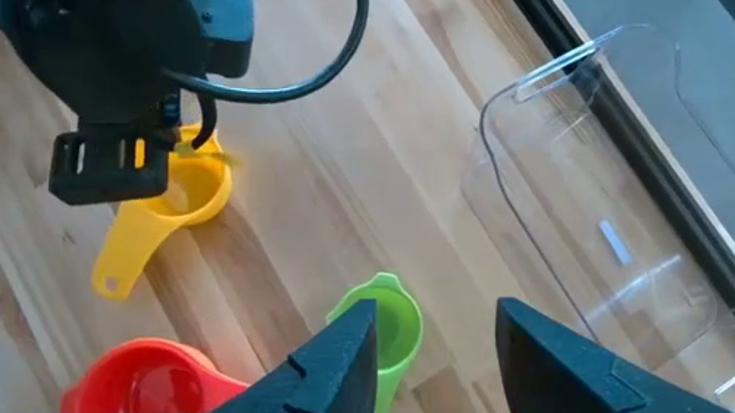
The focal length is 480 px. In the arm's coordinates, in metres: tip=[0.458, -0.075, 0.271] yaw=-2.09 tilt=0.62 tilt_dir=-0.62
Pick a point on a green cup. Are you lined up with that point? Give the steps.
Green cup: at (399, 322)
Spot straight below the gripper: (388, 348)
Gap right in the image ≈ 0.007 m
Gap up in the image ≈ 0.019 m
Image right, in the arm's axes = (cos(yaw), sin(yaw)) = (cos(-2.09), sin(-2.09)) = (-0.496, -0.868)
Image up, in the arm's axes = (-sin(yaw), cos(yaw)) = (0.868, -0.496)
Move = gap right × image right + gap up × image up = 0.007 × (-0.496, -0.868) + 0.019 × (0.868, -0.496) = (0.013, -0.015) m
New position = tip + move = (0.458, -0.075) + (0.013, -0.015) = (0.471, -0.090) m
Distance to move = √(0.013² + (-0.015)²) = 0.01985 m
Lined up (within 0.02 m)? 0.01985 < 0.02, so yes
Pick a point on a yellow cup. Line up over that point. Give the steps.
Yellow cup: at (150, 218)
Spot straight below the gripper: (388, 348)
Gap right in the image ≈ -0.167 m
Gap up in the image ≈ 0.085 m
Image right, in the arm's axes = (cos(yaw), sin(yaw)) = (cos(-2.09), sin(-2.09)) = (-0.496, -0.868)
Image up, in the arm's axes = (-sin(yaw), cos(yaw)) = (0.868, -0.496)
Move = gap right × image right + gap up × image up = -0.167 × (-0.496, -0.868) + 0.085 × (0.868, -0.496) = (0.157, 0.103) m
New position = tip + move = (0.458, -0.075) + (0.157, 0.103) = (0.615, 0.028) m
Distance to move = √(0.157² + 0.103²) = 0.188 m
Lined up to begin with (within 0.02 m)? 0.188 ≥ 0.02, so no
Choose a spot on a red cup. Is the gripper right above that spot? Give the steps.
Red cup: at (155, 379)
Spot straight below the gripper: (388, 348)
Gap right in the image ≈ -0.170 m
Gap up in the image ≈ -0.023 m
Image right, in the arm's axes = (cos(yaw), sin(yaw)) = (cos(-2.09), sin(-2.09)) = (-0.496, -0.868)
Image up, in the arm's axes = (-sin(yaw), cos(yaw)) = (0.868, -0.496)
Move = gap right × image right + gap up × image up = -0.170 × (-0.496, -0.868) + (-0.023) × (0.868, -0.496) = (0.064, 0.159) m
New position = tip + move = (0.458, -0.075) + (0.064, 0.159) = (0.522, 0.084) m
Distance to move = √(0.064² + 0.159²) = 0.171 m
Lined up (within 0.02 m)? 0.171 ≥ 0.02, so no
